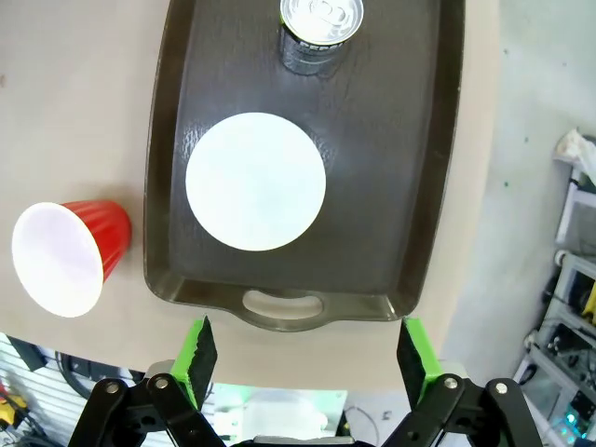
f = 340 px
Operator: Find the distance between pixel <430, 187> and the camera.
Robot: 32.7 centimetres
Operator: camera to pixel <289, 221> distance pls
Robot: 27.8 centimetres
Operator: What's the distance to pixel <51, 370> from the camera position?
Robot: 52.8 centimetres
